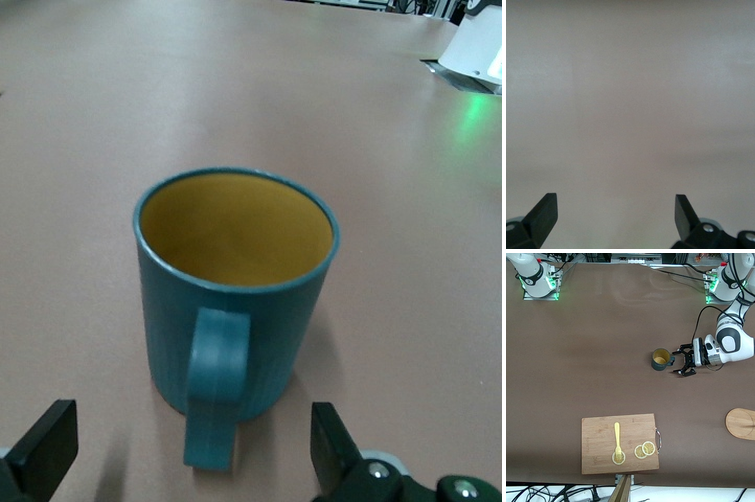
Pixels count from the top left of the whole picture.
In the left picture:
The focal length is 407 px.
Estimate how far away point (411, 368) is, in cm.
22.2
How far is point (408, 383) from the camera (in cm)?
21.4
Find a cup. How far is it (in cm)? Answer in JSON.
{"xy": [234, 293], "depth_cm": 13.0}
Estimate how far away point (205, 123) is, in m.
0.461
